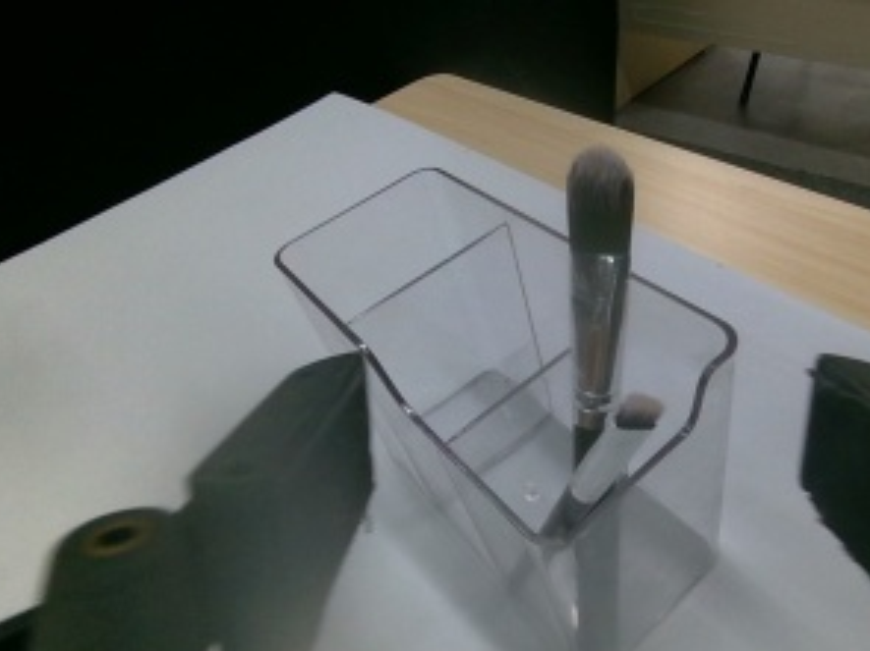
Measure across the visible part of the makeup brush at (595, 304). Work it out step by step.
True size ≈ 1.3 cm
Edges: (573, 304), (623, 304)
Size in the image = 623 - 573 = 50 px
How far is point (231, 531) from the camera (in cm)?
6.4
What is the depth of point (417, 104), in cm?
54.8
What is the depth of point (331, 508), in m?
0.080
